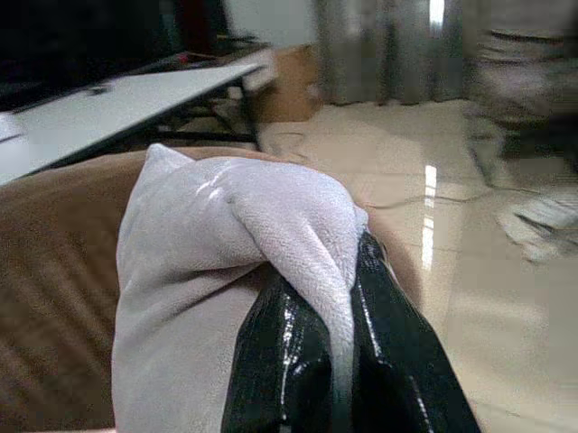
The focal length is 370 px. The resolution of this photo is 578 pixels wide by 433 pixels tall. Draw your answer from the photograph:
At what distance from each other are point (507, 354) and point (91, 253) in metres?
0.930

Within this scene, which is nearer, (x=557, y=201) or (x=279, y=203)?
(x=279, y=203)

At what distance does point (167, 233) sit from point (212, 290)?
2.7 cm

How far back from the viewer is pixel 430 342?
6.2 centimetres

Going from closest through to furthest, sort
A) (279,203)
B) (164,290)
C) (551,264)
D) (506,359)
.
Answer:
(279,203) → (164,290) → (506,359) → (551,264)

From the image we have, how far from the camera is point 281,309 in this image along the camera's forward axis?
63mm

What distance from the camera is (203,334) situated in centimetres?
10.8

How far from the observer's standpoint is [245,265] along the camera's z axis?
98mm

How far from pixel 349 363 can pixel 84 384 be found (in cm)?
59.5

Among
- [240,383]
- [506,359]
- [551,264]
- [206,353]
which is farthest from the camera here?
[551,264]

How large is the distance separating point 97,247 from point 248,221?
543 mm

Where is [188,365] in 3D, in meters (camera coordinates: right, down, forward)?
(-0.030, 0.043, 0.105)

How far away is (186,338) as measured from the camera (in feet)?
0.366

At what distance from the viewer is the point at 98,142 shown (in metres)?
0.759

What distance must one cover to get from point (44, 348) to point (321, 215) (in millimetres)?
580

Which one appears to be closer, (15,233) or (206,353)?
(206,353)

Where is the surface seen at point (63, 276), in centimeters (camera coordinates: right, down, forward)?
(-32.7, 8.5, 52.5)

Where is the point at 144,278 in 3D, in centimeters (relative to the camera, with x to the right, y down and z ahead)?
(-5.4, 2.3, 13.5)

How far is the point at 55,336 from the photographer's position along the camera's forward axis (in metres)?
0.512

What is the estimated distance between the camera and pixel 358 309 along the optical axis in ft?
0.208

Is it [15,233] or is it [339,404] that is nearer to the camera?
[339,404]

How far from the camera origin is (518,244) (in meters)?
1.164

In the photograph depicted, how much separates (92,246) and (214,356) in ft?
1.708
